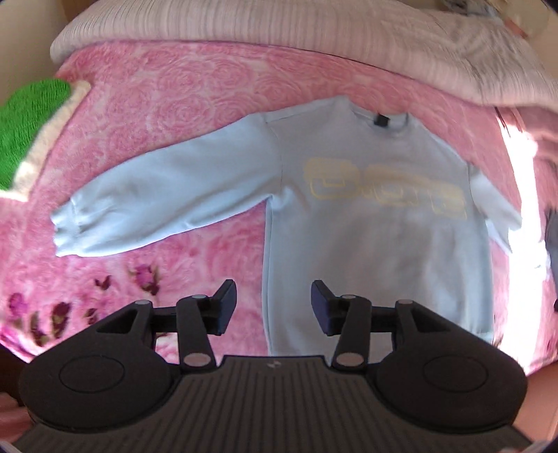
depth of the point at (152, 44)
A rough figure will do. 21 in
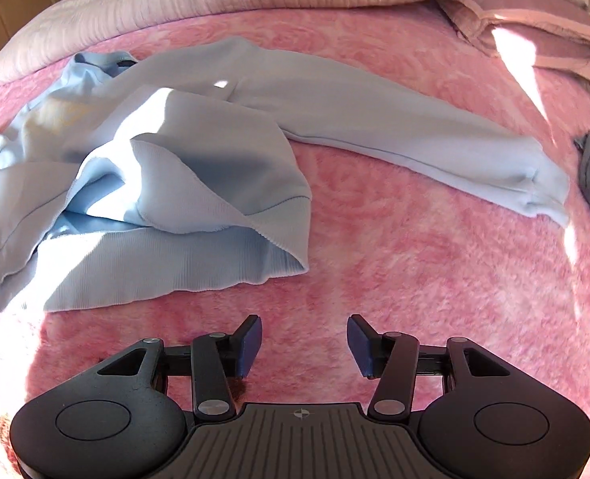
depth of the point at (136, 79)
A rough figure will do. 13 in
